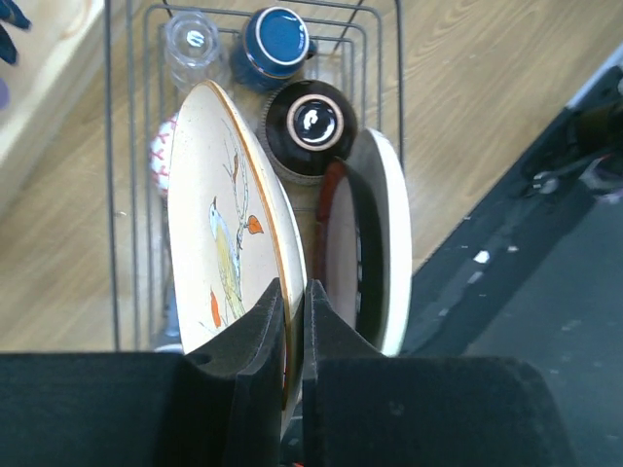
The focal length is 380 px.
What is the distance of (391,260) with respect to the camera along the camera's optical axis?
0.771 feet

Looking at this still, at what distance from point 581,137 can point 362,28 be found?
12.22 inches

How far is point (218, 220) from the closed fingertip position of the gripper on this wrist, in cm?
8.8

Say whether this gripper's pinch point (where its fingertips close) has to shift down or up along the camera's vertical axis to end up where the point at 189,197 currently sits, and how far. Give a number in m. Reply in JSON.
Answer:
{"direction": "up", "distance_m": 0.045}

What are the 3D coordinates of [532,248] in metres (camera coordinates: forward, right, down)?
(0.509, 0.294, 0.014)

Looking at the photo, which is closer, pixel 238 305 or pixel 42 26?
pixel 238 305

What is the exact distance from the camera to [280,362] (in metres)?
0.078

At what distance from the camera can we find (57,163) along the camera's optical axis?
0.406 metres

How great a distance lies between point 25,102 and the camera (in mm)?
350

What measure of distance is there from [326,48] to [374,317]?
33.7 cm

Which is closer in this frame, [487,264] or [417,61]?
[417,61]

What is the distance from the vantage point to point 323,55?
445 millimetres

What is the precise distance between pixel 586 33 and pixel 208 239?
0.574 m

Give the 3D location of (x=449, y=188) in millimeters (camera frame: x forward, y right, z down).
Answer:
(485, 172, -64)

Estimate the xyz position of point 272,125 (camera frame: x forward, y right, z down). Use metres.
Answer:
(0.382, -0.042, -0.113)

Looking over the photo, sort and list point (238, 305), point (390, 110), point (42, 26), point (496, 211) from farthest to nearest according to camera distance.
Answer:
point (496, 211) > point (390, 110) > point (42, 26) > point (238, 305)

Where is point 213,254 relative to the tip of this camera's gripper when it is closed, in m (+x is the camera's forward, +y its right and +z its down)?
(0.081, -0.054, -0.009)

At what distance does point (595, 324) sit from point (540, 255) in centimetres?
13.6

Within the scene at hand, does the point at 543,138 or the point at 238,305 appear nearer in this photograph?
the point at 238,305

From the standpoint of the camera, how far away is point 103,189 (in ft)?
1.364

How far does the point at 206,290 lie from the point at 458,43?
1.439 ft

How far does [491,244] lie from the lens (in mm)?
498

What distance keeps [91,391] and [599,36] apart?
2.239ft

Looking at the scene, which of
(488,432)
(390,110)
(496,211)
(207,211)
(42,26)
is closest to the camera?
(488,432)

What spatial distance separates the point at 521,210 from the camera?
1.649 feet

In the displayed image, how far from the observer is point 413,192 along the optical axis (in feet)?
1.564

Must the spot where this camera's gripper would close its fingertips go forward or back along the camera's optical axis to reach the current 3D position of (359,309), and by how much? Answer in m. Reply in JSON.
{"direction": "forward", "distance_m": 0.108}
